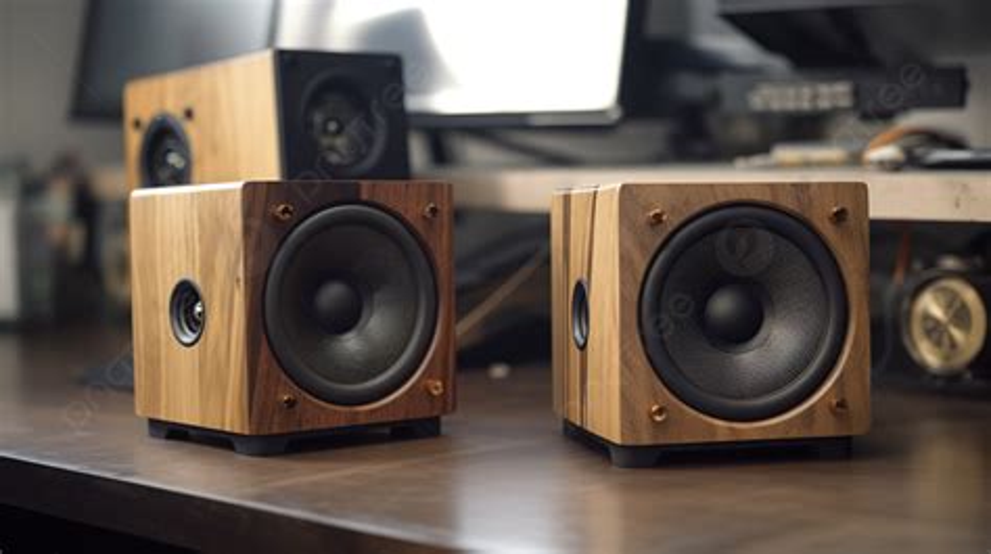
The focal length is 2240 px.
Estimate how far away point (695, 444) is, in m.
1.095
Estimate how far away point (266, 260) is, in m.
1.115
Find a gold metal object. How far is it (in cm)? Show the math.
Location: (946, 327)
Opposite edges: (937, 375), (954, 277)
Size in pixels = sqrt((954 - 937)^2 + (375 - 277)^2) = 99 px
Real size: about 6.0 cm
Distance from the camera = focal length * real size / size in pixels = 2240 * 6.0 / 99 = 135.8 cm
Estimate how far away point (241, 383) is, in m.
1.117
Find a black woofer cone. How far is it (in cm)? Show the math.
Location: (743, 312)
Opposite edges: (730, 419), (755, 205)
Size in pixels = sqrt((755 - 730)^2 + (419 - 205)^2) = 215 px
Real size: about 10.6 cm
Distance from the camera = focal length * real size / size in pixels = 2240 * 10.6 / 215 = 110.4 cm
